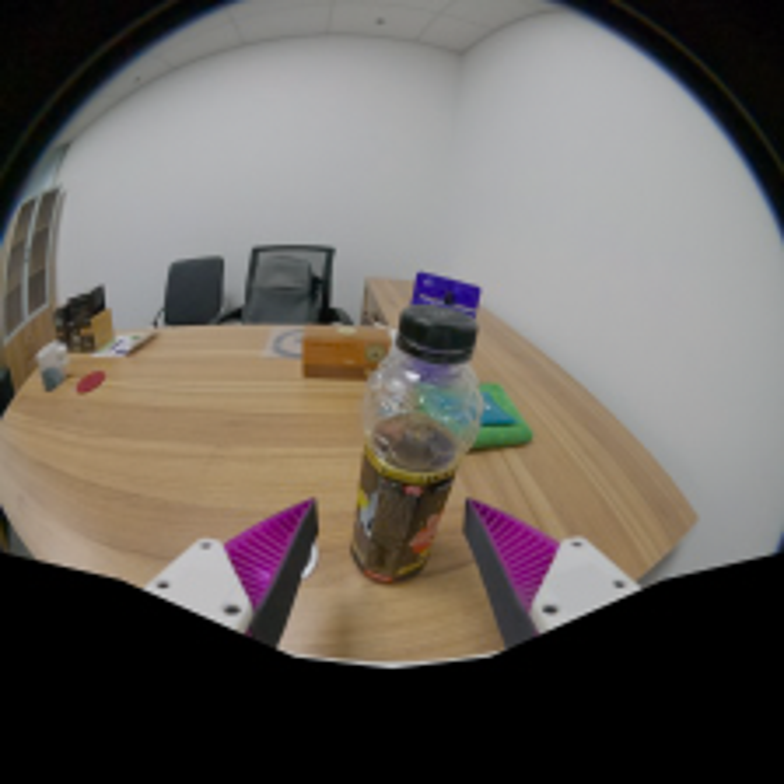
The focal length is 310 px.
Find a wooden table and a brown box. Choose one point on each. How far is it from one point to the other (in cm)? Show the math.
Wooden table: pixel (211, 421), depth ≈ 39.0 cm
Brown box: pixel (341, 351), depth ≈ 52.5 cm
Difference across the image ≈ 20.9 cm
Depth difference = 52.5 - 39.0 = 13.5 cm
Total distance = √(difference across the image² + depth difference²) = √(20.9² + 13.5²) = 24.9 cm
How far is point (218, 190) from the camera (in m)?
1.303
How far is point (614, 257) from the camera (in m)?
0.591
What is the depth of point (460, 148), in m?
1.328
